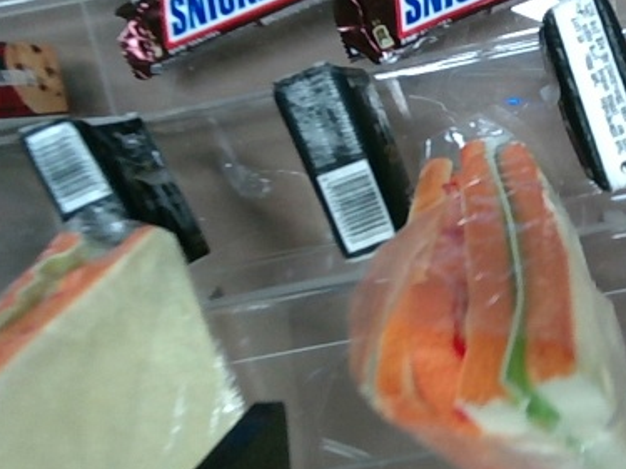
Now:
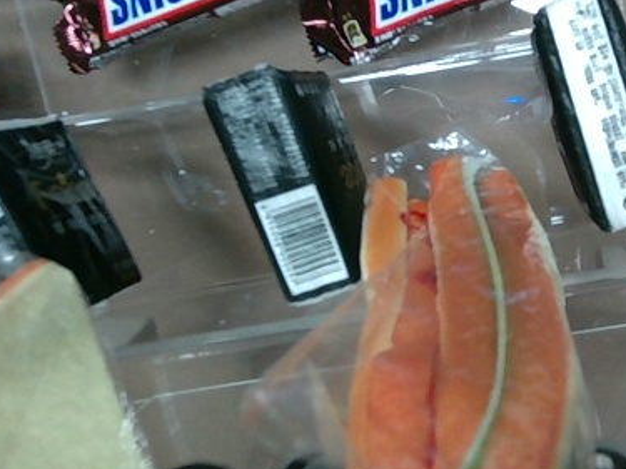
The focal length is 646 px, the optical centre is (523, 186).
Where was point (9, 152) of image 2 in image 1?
[109, 142]
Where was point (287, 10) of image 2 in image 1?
[321, 19]
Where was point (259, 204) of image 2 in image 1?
[321, 177]
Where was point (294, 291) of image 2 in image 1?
[350, 248]
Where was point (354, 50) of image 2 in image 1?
[383, 51]
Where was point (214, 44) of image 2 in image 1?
[258, 50]
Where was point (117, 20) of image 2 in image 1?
[177, 31]
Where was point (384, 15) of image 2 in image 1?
[409, 20]
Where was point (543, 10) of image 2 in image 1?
[550, 11]
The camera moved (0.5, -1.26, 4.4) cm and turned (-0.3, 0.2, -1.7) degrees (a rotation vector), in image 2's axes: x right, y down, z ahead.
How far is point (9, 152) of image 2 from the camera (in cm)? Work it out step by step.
Same point in image 1: (109, 142)
Lens distortion: too large to triangulate
Estimated depth ≈ 21.3 cm
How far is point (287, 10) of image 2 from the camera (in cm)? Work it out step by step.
Same point in image 1: (321, 19)
Lens distortion: small
With the camera's turn undone = (321, 19) rotated by (0.3, -0.2, 1.7) degrees = (323, 9)
Parallax in x = 323 - 287 = 36 px
Pixels from centre = 323 - 523 = -200 px
Depth = (focal length × move right - pixels from centre × move ahead) / parallax = (646 × 0.5 - (-200) × 4.4) / 36 = (323 - (-880)) / 36 = 1203 / 36 = 33.4 cm
